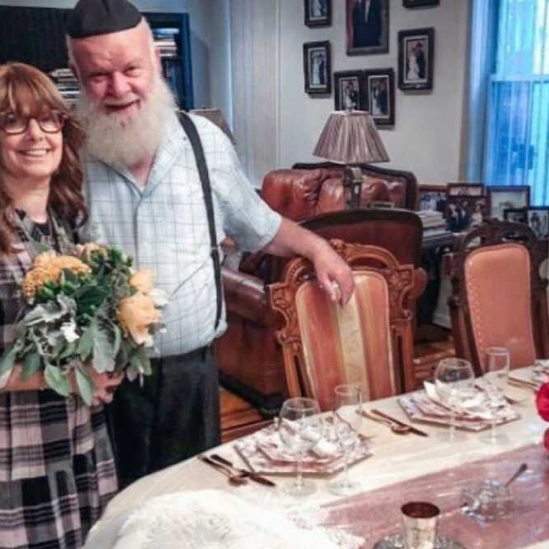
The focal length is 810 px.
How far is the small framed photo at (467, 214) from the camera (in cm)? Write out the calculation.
Edge pixels: (444, 214), (484, 214)
Actual size ≈ 23.3 cm
Size in the image = 484 - 444 = 40 px
Depth = focal length * actual size / size in the image = 810 * 23.3 / 40 = 471.8 cm
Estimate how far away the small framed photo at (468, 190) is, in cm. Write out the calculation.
Edge pixels: (446, 189), (485, 191)
Actual size ≈ 22.0 cm
Size in the image = sqrt((485 - 446)^2 + (191 - 189)^2) = 39 px
Depth = focal length * actual size / size in the image = 810 * 22.0 / 39 = 456.9 cm
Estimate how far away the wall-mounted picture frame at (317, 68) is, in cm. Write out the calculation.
Edge pixels: (317, 41), (319, 97)
Actual size ≈ 41.2 cm
Size in the image = sqrt((319 - 317)^2 + (97 - 41)^2) = 56 px
Depth = focal length * actual size / size in the image = 810 * 41.2 / 56 = 595.9 cm
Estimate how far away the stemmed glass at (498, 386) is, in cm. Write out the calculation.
Edge pixels: (496, 347), (496, 443)
Actual size ≈ 20.9 cm
Size in the image = 443 - 347 = 96 px
Depth = focal length * actual size / size in the image = 810 * 20.9 / 96 = 176.3 cm
